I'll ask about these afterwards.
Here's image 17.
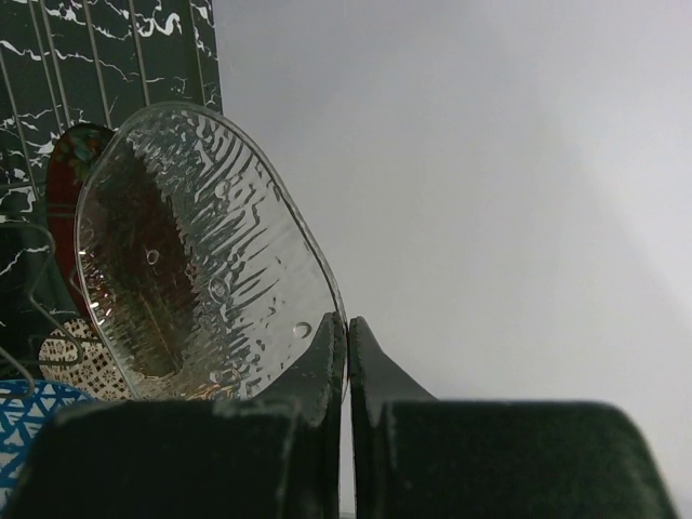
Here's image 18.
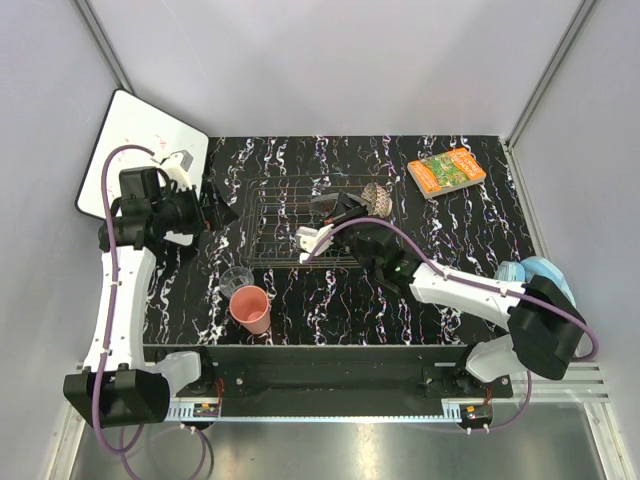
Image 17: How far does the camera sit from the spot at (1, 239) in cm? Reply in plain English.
Seen from the camera, the spot at (1, 239) lies at a depth of 27.8 cm.

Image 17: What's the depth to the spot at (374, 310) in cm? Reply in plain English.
From where the picture was taken, the spot at (374, 310) is about 61.6 cm away.

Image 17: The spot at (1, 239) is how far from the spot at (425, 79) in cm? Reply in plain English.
A string stretched from the spot at (425, 79) to the spot at (1, 239) would measure 44.8 cm.

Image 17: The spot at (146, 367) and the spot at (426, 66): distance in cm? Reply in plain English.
The distance separating the spot at (146, 367) and the spot at (426, 66) is roughly 45.9 cm.

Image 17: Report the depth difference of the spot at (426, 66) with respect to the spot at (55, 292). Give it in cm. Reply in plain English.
The difference in camera distance, the spot at (426, 66) minus the spot at (55, 292), is 18.4 cm.

